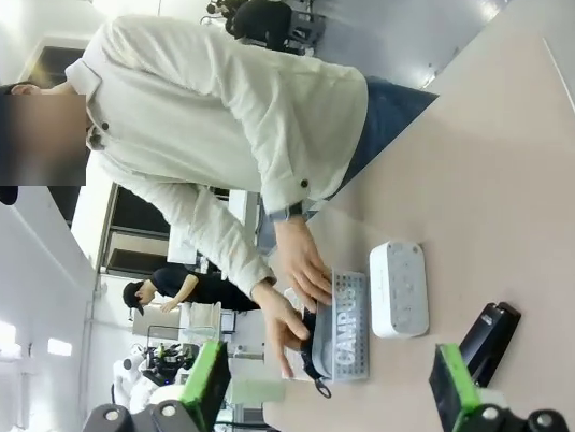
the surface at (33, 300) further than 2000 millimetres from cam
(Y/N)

Y

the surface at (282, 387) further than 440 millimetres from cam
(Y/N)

Y

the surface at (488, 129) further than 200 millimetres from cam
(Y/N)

Y

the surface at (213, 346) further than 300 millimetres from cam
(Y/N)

N

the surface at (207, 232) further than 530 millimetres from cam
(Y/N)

Y

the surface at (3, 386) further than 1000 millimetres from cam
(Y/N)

Y

